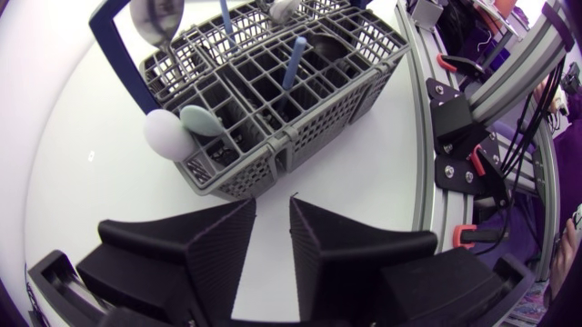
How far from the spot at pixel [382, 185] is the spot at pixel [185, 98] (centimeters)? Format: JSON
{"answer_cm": 23}
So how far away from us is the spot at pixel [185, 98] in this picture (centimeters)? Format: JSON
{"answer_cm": 13}
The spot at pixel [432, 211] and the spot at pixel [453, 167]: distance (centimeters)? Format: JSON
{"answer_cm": 6}
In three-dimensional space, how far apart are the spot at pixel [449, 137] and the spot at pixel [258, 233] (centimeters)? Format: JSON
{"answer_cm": 25}
